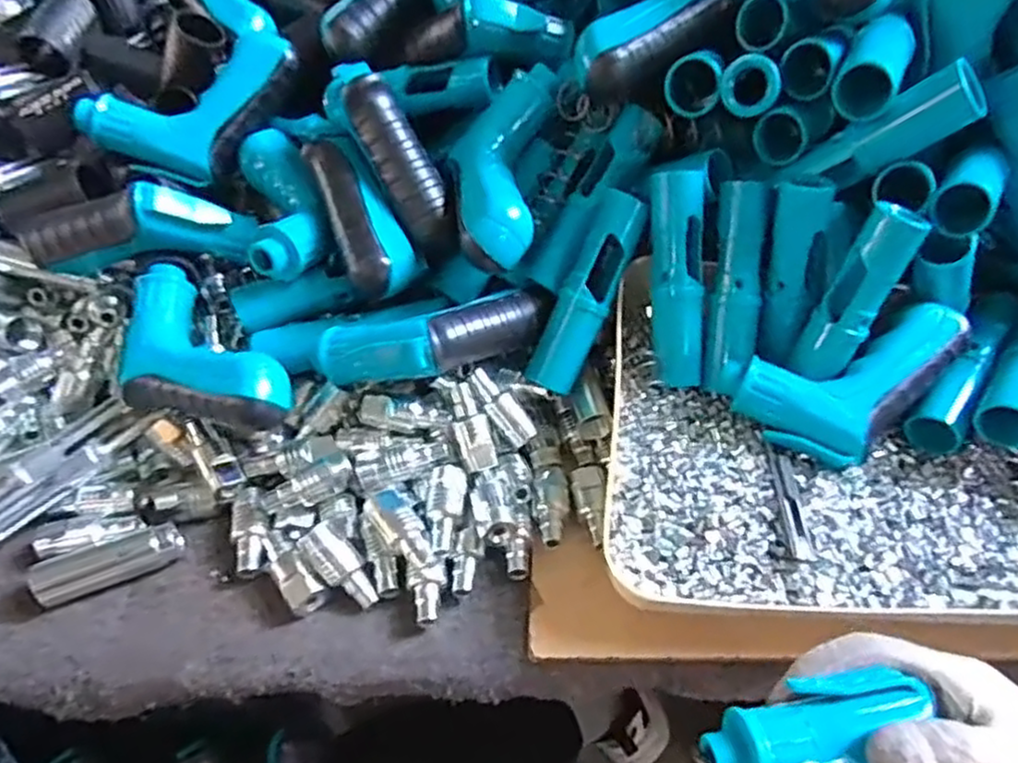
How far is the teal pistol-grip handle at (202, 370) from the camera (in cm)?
40.7
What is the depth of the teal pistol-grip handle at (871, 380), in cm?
39.4
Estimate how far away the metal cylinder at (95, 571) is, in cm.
39.0
